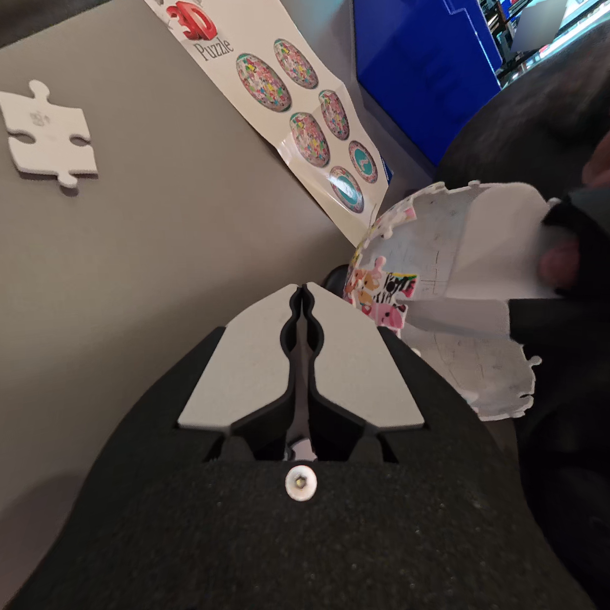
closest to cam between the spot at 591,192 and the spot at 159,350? the spot at 591,192
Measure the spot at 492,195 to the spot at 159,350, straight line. 0.149 m
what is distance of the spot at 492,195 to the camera 0.100 m
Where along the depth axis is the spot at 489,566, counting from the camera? 0.040 m
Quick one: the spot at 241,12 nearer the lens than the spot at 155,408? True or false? false
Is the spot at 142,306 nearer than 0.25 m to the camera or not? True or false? true
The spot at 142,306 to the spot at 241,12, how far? 0.240 m
